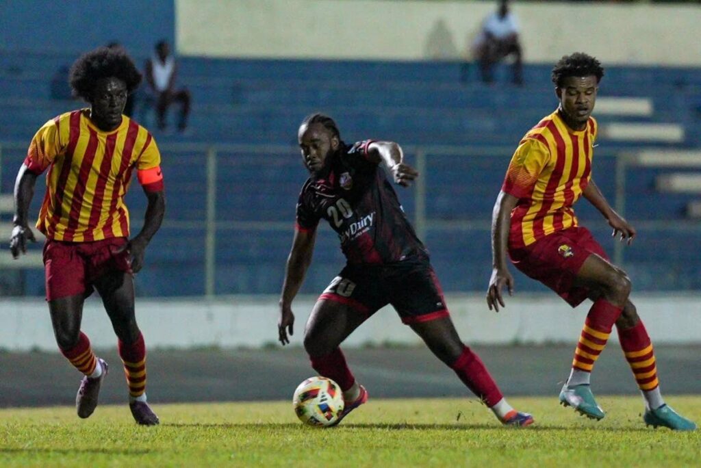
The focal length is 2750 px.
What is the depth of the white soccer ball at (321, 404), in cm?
1628.1
